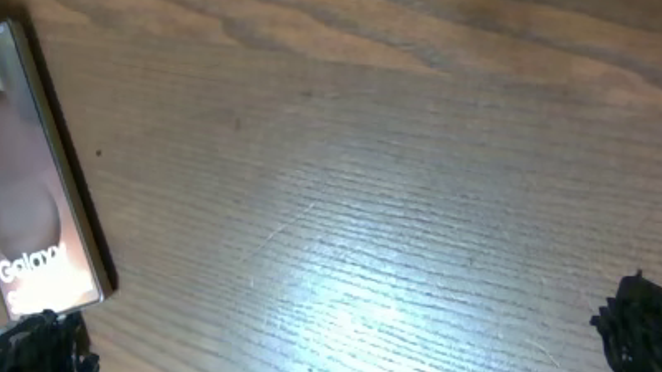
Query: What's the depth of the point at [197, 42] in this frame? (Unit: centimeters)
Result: That's 25.7 centimeters.
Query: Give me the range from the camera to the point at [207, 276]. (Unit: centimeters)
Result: 27.4 centimeters.
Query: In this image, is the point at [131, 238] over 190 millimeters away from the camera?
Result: yep
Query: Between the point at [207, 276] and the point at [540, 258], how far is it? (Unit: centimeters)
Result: Straight line: 15.7 centimeters.
